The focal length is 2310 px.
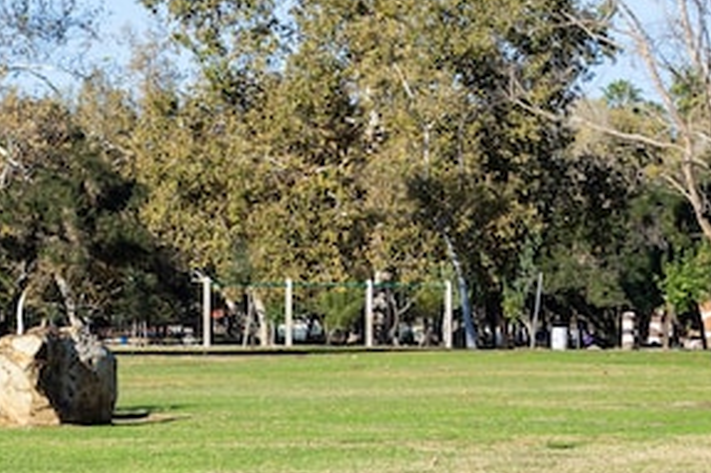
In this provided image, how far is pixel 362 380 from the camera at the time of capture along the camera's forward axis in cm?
4501

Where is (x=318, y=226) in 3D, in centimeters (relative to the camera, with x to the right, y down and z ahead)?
(-117, -31, 7273)

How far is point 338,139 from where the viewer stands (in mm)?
73417

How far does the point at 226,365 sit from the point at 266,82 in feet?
60.4

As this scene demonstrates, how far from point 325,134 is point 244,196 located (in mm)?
3227

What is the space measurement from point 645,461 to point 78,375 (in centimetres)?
945

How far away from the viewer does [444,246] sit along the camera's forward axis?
74508mm

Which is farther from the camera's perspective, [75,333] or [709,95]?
[709,95]

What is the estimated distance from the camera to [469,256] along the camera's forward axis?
258ft

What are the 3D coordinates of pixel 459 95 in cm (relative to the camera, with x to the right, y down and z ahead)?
(317, -431, 7106)

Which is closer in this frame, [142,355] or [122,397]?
[122,397]

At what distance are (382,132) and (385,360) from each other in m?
16.0

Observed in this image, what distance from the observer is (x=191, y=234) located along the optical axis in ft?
244

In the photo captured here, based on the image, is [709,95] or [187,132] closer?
[709,95]

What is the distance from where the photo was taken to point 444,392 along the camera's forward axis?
1513 inches

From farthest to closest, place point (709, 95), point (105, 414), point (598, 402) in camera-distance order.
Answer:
point (709, 95) > point (598, 402) > point (105, 414)

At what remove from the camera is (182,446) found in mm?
23777

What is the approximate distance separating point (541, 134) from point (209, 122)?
10675mm

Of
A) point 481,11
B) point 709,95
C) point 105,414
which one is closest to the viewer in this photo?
point 105,414

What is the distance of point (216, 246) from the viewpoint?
7368 cm

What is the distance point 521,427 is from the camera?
90.3 ft

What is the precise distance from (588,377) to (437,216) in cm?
2743

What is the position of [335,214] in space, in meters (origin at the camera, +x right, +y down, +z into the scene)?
(-0.62, -0.70, 72.39)
